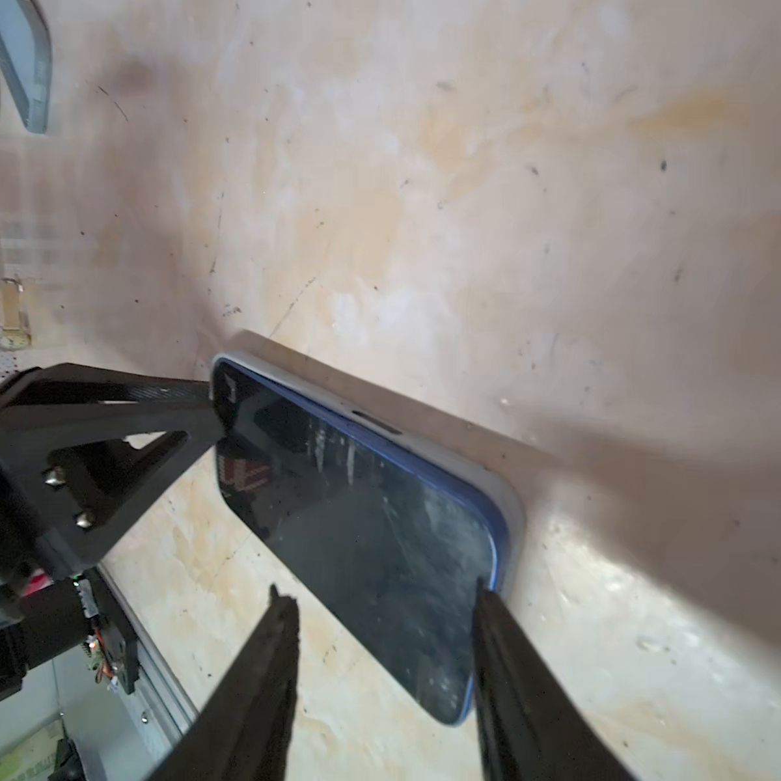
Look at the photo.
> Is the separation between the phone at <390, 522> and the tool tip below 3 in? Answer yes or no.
Yes.
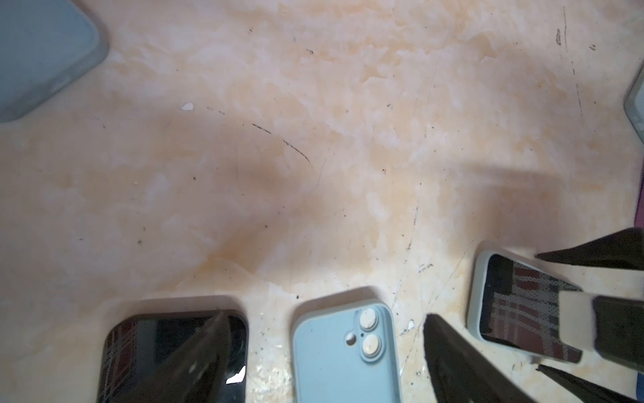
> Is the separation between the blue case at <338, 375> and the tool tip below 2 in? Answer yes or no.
No.
